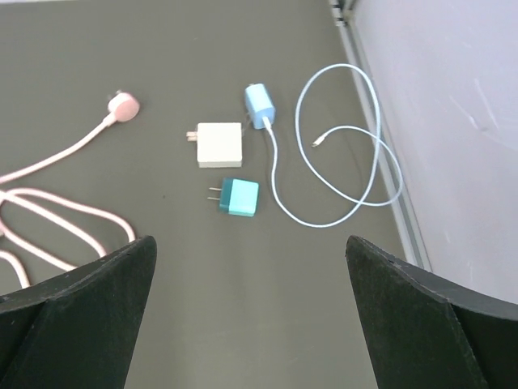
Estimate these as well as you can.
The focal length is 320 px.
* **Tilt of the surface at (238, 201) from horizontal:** 1°
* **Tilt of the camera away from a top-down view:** 19°
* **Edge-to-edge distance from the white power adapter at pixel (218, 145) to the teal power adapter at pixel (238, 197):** 22 mm
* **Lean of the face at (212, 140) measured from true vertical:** 89°
